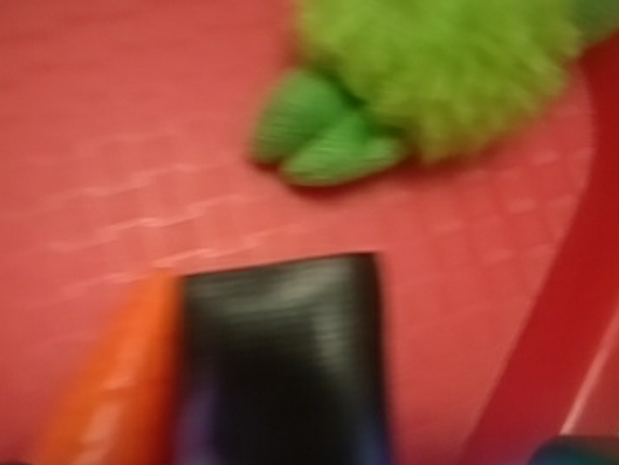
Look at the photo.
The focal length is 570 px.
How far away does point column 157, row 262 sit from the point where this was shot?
About 10.1 cm
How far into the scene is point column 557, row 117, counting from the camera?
About 12.4 cm
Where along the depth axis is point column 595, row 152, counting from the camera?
About 12.4 cm
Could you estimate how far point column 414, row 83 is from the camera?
About 9.1 cm
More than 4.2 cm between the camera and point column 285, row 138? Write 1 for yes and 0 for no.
1
